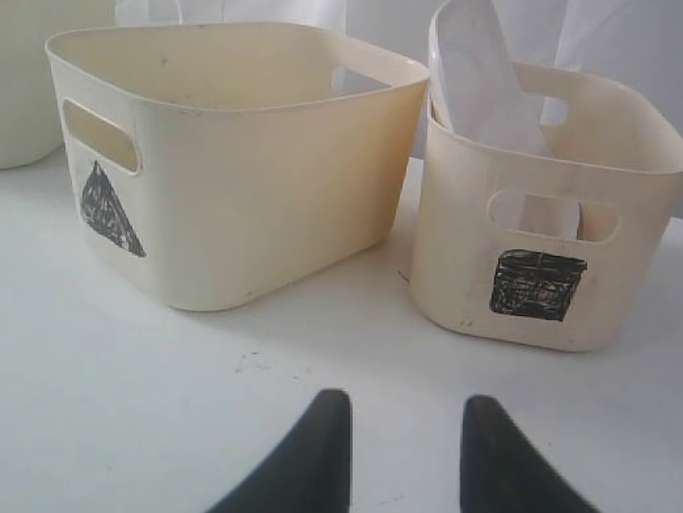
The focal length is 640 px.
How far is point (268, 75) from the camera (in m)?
0.58
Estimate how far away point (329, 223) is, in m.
0.47
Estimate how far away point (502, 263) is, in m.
0.41
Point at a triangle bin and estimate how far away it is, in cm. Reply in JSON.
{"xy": [228, 159], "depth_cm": 37.4}
